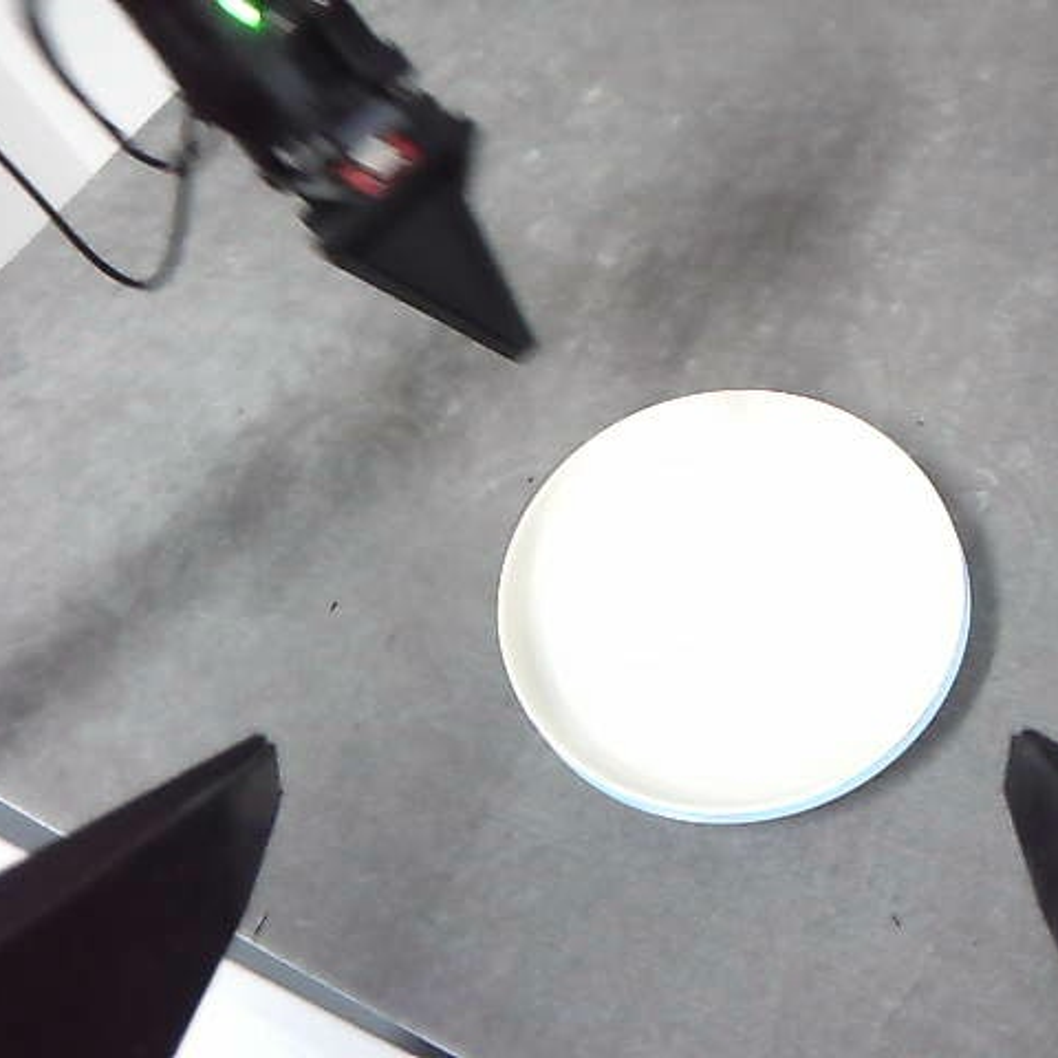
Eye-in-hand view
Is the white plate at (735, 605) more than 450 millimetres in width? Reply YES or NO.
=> NO
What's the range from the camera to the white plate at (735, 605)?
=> Approx. 0.458 metres
